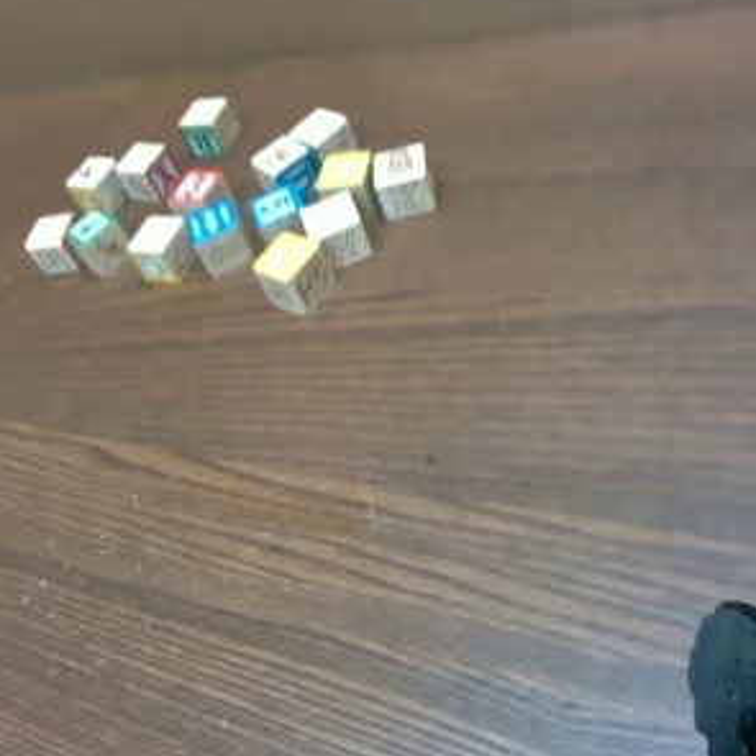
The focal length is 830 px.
If a card slides sideways across the lens and the yellow-faced cube at (160, 249) is still visible after the small cube at (290, 267) is hidden, which side did the card come from, left or right?
Answer:
right
If I stand where the camera is, which way do I move my hand to go from the yellow-faced cube at (160, 249) to the small cube at (290, 267), left or right?
Answer:
right
